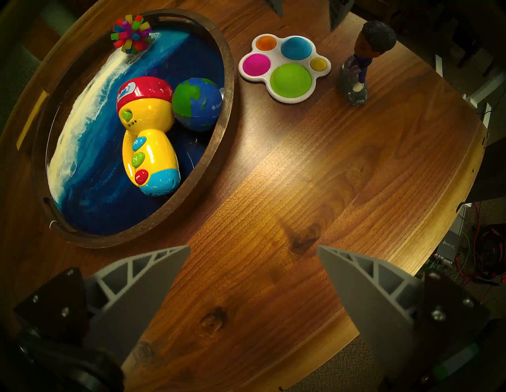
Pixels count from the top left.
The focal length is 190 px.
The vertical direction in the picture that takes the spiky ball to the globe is down.
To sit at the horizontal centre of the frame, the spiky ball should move right.
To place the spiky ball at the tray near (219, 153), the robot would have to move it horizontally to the right in the image.
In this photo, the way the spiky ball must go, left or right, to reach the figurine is right.
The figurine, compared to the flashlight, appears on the right side in the image.
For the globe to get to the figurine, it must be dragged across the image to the right.
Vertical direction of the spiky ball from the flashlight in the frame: up
